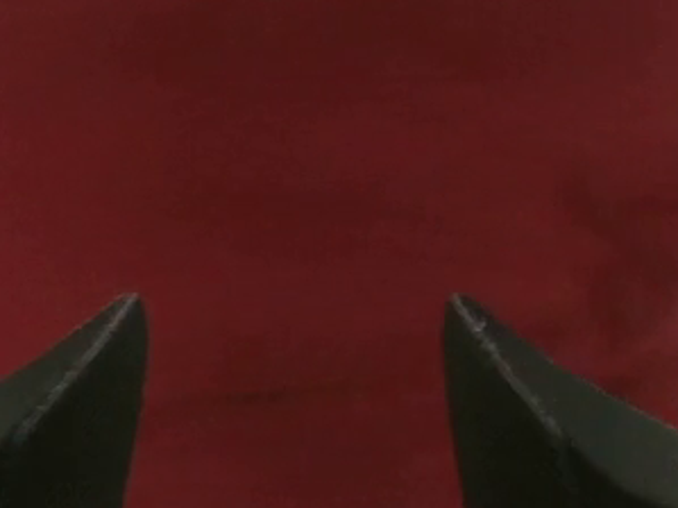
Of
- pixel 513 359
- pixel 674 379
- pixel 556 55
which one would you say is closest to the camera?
pixel 513 359

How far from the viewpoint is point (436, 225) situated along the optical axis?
214 millimetres

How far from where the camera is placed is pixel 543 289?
21.8cm

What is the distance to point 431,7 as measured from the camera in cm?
20.0

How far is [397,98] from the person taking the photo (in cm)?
20.5

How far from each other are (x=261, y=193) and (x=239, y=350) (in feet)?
0.133

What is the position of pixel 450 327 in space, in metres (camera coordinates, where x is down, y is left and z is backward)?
(0.011, -0.017, -0.141)

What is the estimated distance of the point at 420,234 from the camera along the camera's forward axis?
0.214 m

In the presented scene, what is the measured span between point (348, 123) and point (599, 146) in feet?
0.193

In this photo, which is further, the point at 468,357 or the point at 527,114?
the point at 527,114

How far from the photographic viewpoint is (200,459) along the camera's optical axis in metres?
0.232

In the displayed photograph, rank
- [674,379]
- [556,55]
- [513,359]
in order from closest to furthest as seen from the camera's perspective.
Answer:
[513,359]
[556,55]
[674,379]

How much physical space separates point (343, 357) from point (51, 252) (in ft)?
0.250

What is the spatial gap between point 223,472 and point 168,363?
0.108 feet

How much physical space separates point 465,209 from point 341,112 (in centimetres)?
3.8

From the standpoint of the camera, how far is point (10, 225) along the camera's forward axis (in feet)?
0.700

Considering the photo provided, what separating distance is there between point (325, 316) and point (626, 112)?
3.38 inches

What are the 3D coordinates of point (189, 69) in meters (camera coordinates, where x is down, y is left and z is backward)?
(-0.043, 0.035, -0.203)

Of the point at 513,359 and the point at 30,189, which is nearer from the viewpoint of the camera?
the point at 513,359

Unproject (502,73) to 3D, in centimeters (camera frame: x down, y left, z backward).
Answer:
(-4.1, -3.7, -20.4)

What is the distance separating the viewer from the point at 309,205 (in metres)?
0.212

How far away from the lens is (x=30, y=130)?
0.679ft

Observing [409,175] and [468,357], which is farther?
[409,175]
